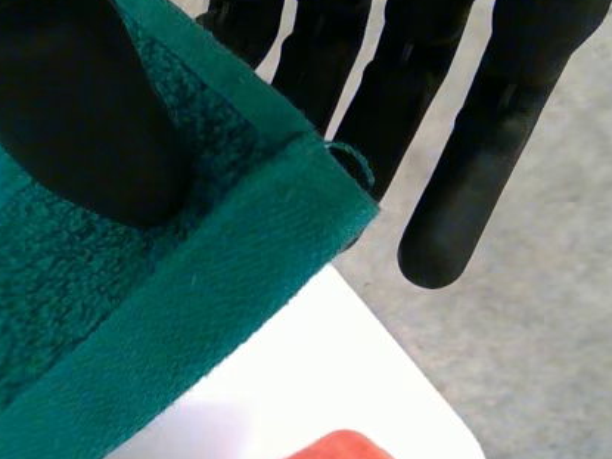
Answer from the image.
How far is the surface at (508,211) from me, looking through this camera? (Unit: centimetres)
The depth is 61.5 cm.
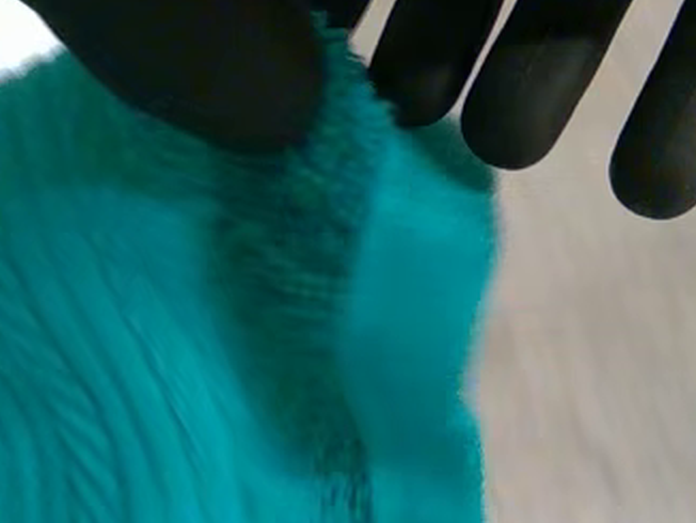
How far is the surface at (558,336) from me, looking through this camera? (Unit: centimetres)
The depth is 62.5 cm.
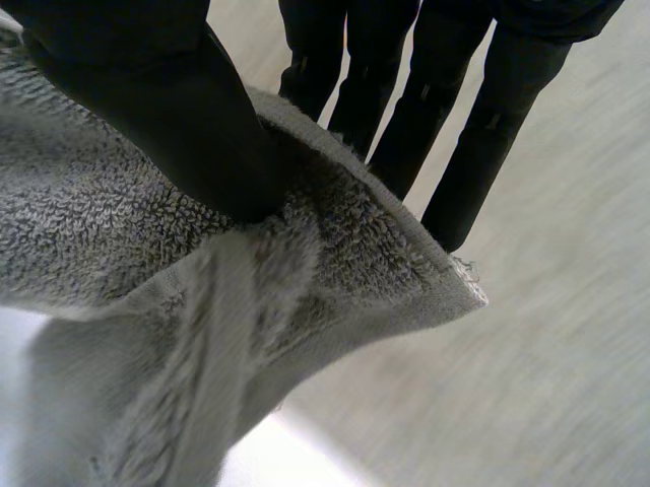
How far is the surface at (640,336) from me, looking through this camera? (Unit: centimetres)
The depth is 47.2 cm.
